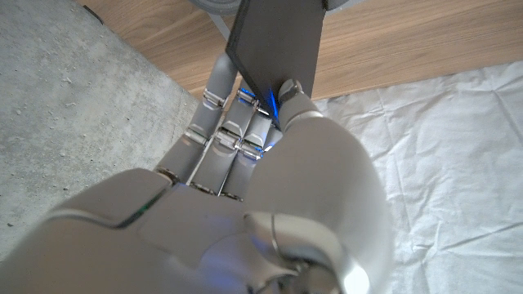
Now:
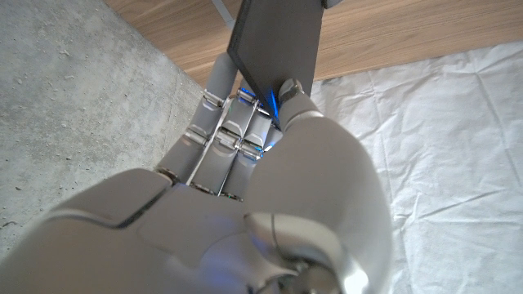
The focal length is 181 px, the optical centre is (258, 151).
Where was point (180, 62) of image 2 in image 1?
[184, 83]
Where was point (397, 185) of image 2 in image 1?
[415, 212]
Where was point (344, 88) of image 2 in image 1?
[352, 107]
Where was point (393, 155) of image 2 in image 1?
[408, 178]
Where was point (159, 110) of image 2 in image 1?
[162, 132]
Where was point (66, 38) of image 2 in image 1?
[69, 66]
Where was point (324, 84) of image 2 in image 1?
[330, 102]
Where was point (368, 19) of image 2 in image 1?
[377, 39]
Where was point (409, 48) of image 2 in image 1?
[420, 66]
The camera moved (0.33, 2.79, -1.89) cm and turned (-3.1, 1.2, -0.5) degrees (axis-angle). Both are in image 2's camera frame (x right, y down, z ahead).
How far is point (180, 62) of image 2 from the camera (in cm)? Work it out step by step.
Match in image 1: (184, 83)
Lens distortion: small, but non-square pixels can throw off triangulation
Depth by eye ~ 53.3 cm
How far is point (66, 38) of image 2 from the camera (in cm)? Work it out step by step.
Match in image 1: (69, 66)
Lens distortion: small, but non-square pixels can throw off triangulation
Depth by eye ~ 33.1 cm
